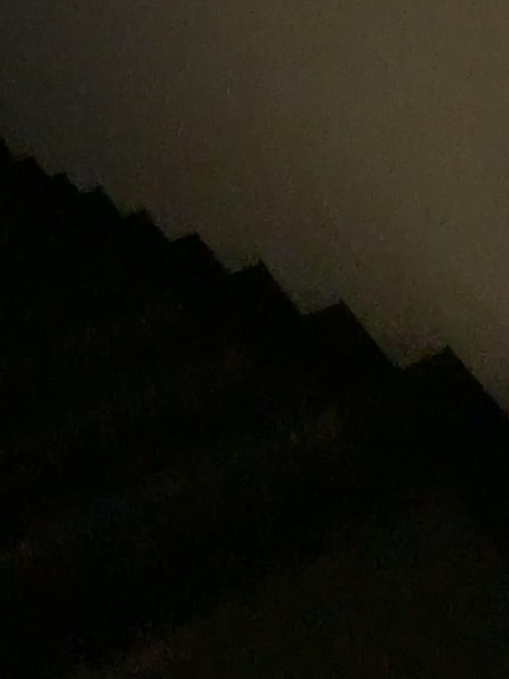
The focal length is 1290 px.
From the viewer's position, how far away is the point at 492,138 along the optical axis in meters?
1.59

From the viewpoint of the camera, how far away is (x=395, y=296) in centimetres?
199

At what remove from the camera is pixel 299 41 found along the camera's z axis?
196cm

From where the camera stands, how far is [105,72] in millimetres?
2858

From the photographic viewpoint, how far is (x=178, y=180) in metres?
2.70

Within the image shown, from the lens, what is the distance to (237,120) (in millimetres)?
2285
